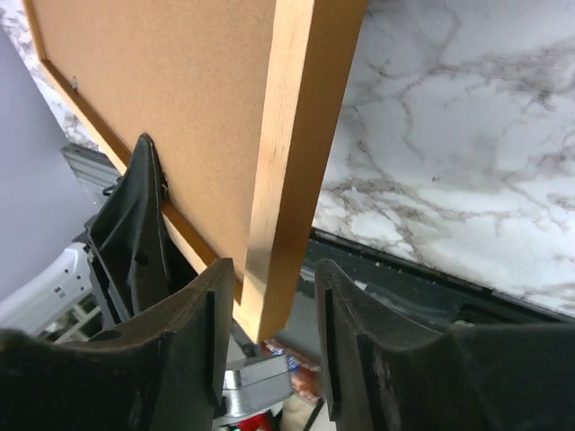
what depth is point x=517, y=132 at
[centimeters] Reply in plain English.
From the viewpoint of this photo, point x=517, y=132 is 24.1 centimeters away.
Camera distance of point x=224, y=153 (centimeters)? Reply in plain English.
From the viewpoint of this photo, point x=224, y=153 is 16.4 centimeters away.
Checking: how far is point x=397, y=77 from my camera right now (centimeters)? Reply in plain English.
Measured from the camera, point x=397, y=77 is 26.4 centimeters away.
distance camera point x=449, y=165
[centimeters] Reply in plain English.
The depth at point x=449, y=165 is 28.4 centimeters.
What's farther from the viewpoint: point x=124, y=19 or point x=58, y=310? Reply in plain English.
Between point x=124, y=19 and point x=58, y=310, the greater distance from the camera belongs to point x=58, y=310.
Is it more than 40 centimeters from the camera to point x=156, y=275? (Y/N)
N
